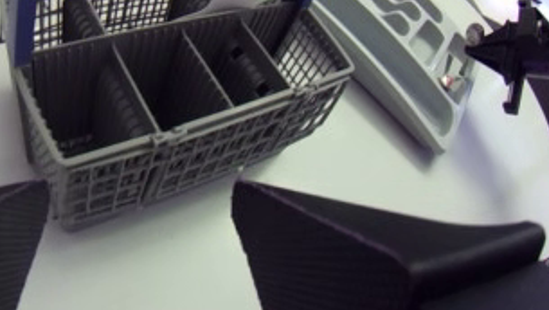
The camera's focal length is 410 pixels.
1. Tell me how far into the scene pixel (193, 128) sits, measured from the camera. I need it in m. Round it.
Around 0.22 m.
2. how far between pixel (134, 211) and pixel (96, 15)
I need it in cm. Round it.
Around 15 cm.
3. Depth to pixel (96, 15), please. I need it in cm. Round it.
Around 24 cm.
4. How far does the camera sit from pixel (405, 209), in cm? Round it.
Around 42 cm.
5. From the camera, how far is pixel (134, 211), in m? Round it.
Around 0.30 m.
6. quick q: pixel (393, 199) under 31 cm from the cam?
No.
